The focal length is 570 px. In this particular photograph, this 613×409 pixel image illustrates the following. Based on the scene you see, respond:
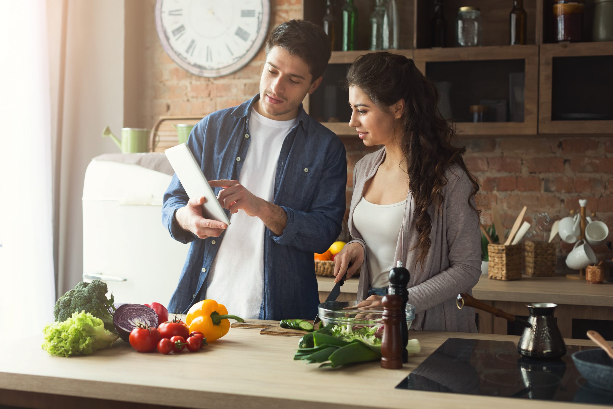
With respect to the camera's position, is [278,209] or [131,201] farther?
[131,201]

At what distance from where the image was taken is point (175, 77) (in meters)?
3.53

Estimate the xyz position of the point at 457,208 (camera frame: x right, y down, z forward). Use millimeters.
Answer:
(439, 12, 1646)

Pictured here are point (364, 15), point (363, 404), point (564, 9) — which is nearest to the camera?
point (363, 404)

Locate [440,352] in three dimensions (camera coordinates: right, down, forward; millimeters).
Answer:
(313, 344, 1321)

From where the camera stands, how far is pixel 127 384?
3.58ft

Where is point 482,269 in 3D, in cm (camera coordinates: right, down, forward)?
(90, 33, 290)

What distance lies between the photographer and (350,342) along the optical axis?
1.23 meters

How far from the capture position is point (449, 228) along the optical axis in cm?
166

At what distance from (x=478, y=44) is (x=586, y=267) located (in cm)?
122

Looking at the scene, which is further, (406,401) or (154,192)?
(154,192)

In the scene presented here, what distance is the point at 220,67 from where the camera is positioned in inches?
135

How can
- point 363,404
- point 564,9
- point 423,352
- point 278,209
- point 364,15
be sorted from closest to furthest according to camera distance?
1. point 363,404
2. point 423,352
3. point 278,209
4. point 564,9
5. point 364,15

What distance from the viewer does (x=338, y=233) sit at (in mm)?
1845

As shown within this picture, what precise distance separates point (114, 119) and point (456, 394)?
2.93m

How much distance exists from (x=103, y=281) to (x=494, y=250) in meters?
1.94

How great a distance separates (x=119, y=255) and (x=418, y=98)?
1766 millimetres

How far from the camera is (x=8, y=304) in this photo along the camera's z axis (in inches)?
114

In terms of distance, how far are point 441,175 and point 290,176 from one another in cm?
49

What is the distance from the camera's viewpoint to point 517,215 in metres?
3.10

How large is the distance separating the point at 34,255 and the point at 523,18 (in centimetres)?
279

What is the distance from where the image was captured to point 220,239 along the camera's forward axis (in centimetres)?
185
